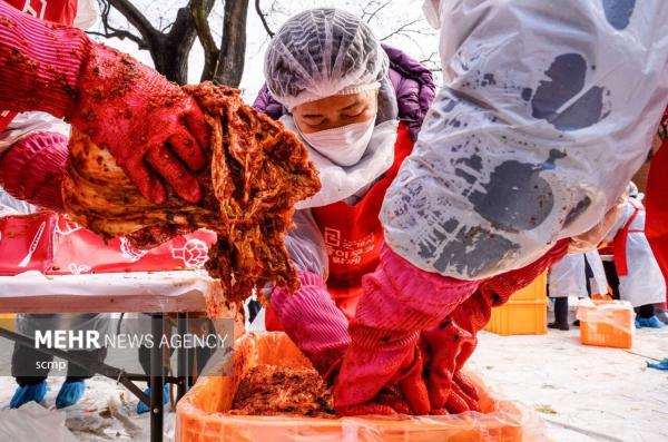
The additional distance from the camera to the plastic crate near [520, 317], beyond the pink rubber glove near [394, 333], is 2456 mm.
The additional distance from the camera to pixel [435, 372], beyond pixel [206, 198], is 222 mm.
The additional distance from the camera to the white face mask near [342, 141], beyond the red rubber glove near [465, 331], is 338 mm.
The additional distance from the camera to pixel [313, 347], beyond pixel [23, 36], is 470 mm.
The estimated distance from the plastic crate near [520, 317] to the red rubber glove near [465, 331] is 2475 mm.
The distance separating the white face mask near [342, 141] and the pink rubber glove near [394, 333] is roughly 561 mm.
